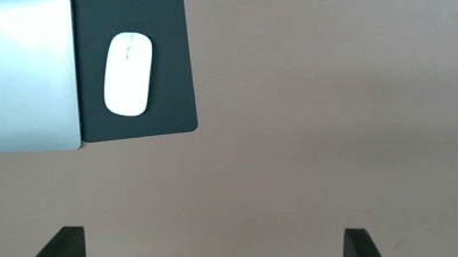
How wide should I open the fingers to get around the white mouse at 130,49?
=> Looks like 5.9 cm.
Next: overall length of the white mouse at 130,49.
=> Looks like 11.2 cm.
